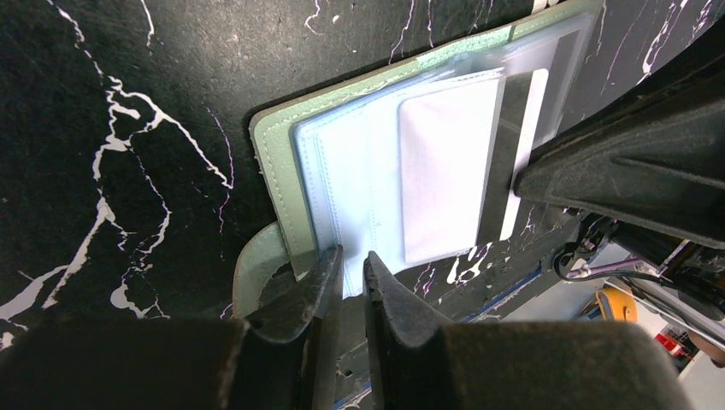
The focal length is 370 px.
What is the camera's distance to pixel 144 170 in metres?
0.093

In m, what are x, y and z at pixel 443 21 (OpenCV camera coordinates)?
(0.029, -0.061, 0.120)

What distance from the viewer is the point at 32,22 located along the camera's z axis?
0.218 feet

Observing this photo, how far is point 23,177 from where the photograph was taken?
0.079 metres

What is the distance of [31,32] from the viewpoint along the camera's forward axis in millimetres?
67

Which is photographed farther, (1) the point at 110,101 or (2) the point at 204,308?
(2) the point at 204,308

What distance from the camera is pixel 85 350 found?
0.032m

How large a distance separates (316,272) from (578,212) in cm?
31.3

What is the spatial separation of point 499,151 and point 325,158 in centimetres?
7.2

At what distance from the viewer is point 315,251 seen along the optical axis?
0.463 ft

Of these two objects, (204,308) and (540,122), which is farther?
(540,122)

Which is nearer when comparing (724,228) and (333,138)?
(333,138)

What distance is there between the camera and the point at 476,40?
0.128m

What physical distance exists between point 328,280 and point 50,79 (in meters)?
0.077

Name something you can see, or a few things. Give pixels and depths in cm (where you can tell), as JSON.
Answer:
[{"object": "whitish credit card", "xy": [449, 171], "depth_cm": 14.7}, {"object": "white-edged card", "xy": [528, 137]}, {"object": "pale green cover", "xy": [283, 145], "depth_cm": 10.8}]

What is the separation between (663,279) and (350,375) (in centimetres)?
35.7

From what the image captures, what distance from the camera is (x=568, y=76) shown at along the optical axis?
16.8cm

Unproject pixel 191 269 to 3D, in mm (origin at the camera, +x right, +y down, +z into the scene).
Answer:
(-53, 20, 120)
